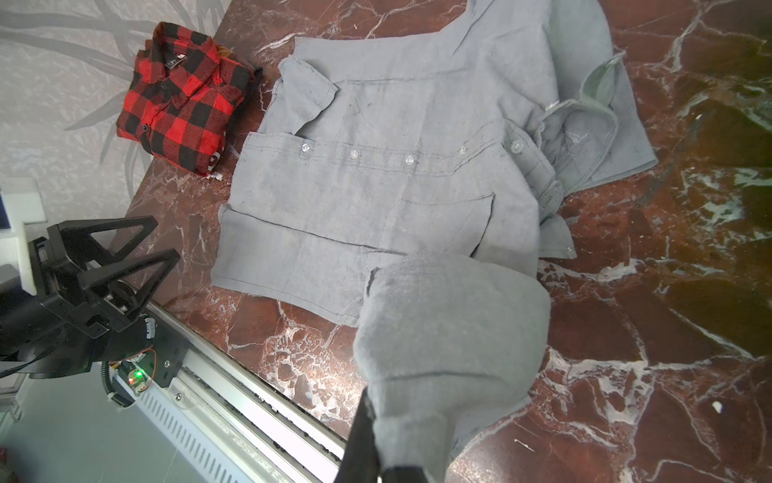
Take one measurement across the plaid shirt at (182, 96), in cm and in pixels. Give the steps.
True size ≈ 21.6 cm
Opposite edges: (156, 155), (209, 37)
Size in the image = √((209 - 156)² + (155 - 37)²) = 129 px
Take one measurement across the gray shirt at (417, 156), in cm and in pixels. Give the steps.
True size ≈ 56.6 cm
Opposite edges: (223, 210), (632, 97)
Size in the image = √((632 - 223)² + (210 - 97)²) = 424 px
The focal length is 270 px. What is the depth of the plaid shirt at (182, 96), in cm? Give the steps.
Distance from the camera = focal length · true size / size in the image = 270 · 21.6 / 129 = 45.2 cm
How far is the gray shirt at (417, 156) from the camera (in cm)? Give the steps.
Distance from the camera = focal length · true size / size in the image = 270 · 56.6 / 424 = 36.0 cm
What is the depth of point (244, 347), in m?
0.390
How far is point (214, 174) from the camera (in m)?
0.512
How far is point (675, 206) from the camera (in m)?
0.259
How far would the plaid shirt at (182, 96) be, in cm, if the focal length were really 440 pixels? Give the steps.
Distance from the camera = focal length · true size / size in the image = 440 · 21.6 / 129 = 73.7 cm
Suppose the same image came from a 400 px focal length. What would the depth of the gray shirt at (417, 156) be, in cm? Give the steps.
Distance from the camera = focal length · true size / size in the image = 400 · 56.6 / 424 = 53.4 cm
